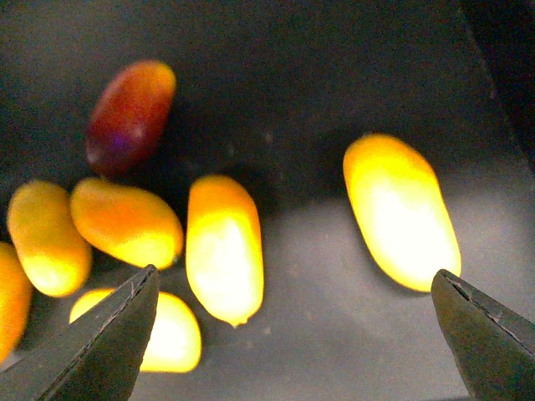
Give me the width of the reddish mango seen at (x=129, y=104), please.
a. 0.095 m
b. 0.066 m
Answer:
b
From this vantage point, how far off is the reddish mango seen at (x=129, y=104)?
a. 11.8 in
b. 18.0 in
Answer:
a
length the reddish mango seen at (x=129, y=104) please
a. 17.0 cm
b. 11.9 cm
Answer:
b
